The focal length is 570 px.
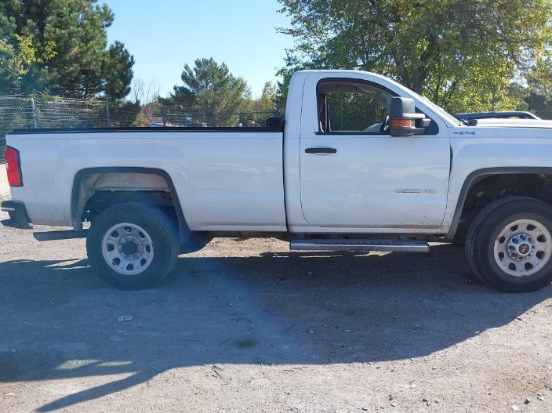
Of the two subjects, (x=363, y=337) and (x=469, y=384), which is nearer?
(x=469, y=384)

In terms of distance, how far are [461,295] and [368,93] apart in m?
2.42

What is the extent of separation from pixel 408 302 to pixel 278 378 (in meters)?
1.98

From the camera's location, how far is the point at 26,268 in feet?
23.3

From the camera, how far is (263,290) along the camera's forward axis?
19.6 ft

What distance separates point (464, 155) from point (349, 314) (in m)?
1.87

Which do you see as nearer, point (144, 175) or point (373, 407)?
point (373, 407)

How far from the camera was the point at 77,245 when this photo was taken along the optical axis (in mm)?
8392

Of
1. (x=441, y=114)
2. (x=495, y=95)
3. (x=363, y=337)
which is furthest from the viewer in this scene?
(x=495, y=95)

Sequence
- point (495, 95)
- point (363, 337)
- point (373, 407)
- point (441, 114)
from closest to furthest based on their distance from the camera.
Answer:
point (373, 407)
point (363, 337)
point (441, 114)
point (495, 95)

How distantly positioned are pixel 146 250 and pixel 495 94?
17052mm

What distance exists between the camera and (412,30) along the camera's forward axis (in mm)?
17346

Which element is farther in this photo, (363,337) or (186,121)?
(186,121)

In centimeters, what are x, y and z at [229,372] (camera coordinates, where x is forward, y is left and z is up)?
(409, 33, -119)

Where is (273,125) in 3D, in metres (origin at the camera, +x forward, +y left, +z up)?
(5.77, 0.03, 0.82)

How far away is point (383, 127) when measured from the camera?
6.10m

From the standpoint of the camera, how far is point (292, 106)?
5.74 metres

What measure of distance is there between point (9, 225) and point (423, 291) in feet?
14.5

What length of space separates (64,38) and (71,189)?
17.5 meters

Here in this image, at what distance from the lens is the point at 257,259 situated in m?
7.36

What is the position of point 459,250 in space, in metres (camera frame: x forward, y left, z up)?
(7.30, -2.37, -0.57)

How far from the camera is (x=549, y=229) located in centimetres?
542

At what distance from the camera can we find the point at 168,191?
599cm
